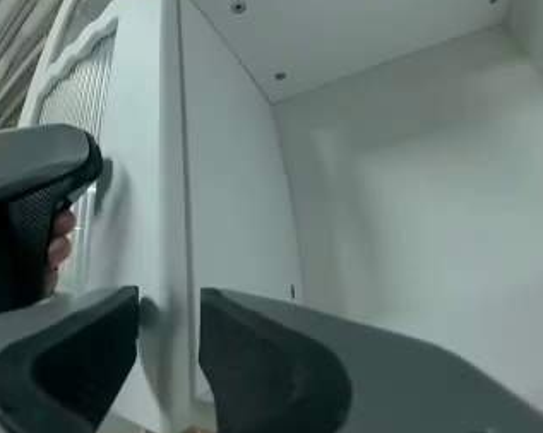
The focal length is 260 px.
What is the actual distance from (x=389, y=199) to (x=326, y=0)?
23.5 centimetres

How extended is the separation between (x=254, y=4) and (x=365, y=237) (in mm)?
290

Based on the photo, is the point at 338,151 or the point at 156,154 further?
the point at 338,151

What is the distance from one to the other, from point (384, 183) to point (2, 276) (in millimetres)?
381

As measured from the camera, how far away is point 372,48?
31.2 centimetres

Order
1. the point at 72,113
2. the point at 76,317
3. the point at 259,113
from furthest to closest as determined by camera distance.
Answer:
1. the point at 259,113
2. the point at 72,113
3. the point at 76,317

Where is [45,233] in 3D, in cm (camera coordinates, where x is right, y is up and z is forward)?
(-11.7, -1.5, 10.4)

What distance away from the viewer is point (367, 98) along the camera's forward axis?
350mm

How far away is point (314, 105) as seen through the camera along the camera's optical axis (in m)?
0.373

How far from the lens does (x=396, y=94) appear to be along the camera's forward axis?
33.7cm

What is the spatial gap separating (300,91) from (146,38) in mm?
289

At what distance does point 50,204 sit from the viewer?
4.02 inches

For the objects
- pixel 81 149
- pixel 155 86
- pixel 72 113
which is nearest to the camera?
pixel 81 149

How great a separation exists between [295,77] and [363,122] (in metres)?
0.111

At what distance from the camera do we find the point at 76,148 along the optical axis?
9.4 centimetres

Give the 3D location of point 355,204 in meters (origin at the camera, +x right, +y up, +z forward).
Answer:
(0.106, 0.013, 0.345)

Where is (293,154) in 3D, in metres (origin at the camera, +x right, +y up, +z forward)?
(0.034, 0.086, 0.375)

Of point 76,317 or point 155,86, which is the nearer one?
point 76,317

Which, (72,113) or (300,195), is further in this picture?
(300,195)

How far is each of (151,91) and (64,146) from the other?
5.8 centimetres

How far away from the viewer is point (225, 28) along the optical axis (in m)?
0.232

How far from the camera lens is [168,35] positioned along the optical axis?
0.128m

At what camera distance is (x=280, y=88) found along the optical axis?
0.358 meters
